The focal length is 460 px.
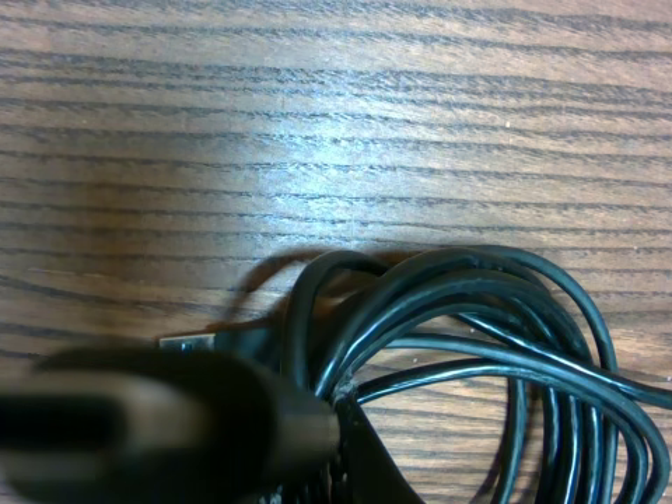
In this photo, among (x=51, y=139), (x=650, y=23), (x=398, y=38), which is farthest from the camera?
(x=650, y=23)

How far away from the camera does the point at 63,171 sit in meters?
0.099

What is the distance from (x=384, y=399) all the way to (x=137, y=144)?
0.091m

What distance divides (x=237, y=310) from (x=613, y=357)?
0.377 ft

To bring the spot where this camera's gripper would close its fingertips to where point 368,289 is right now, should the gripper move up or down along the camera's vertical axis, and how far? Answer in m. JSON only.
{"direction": "up", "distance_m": 0.025}

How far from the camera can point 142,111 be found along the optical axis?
10.2 centimetres

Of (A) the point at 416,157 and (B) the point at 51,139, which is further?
(A) the point at 416,157

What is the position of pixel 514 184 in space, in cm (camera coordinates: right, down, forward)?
(5.1, -1.9, 13.1)

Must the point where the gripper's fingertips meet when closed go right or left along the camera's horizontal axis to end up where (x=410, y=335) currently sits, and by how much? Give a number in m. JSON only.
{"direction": "right", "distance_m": 0.024}

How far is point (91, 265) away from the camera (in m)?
0.102

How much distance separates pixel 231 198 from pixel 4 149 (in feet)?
0.162

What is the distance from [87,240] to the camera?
10.1cm

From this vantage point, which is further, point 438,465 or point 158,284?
point 438,465

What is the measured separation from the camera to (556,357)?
0.414 feet

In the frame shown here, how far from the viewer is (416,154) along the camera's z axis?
0.400ft

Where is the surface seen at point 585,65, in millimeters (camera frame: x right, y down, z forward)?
(73, -55, 134)

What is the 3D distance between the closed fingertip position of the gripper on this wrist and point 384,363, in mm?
33

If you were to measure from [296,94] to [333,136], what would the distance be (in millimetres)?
14

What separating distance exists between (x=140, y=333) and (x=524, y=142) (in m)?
0.115

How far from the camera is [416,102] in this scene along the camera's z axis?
0.121m

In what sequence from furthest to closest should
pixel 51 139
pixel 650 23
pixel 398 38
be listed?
pixel 650 23 > pixel 398 38 > pixel 51 139

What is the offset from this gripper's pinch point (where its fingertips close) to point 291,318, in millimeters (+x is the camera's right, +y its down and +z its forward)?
(-6, -19, 6)

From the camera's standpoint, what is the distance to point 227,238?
0.110 meters

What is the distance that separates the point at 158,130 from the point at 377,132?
5.4cm

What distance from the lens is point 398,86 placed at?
119 millimetres

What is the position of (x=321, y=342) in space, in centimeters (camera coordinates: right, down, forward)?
(-0.3, 2.1, 10.4)
